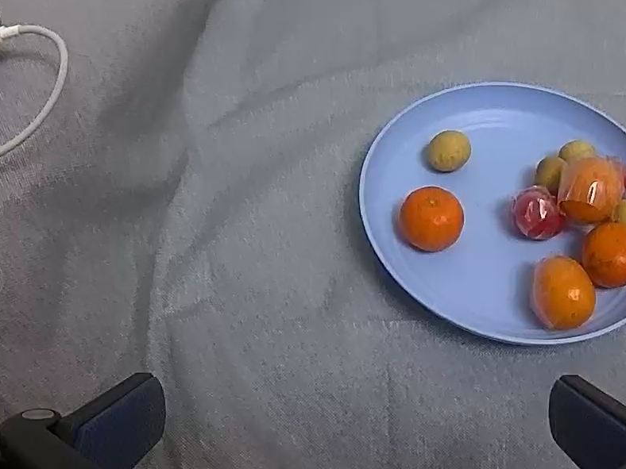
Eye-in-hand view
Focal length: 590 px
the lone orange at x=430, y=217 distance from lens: 33.2cm
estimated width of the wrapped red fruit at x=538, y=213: 2.9cm
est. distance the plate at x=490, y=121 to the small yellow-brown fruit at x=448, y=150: 5.3cm
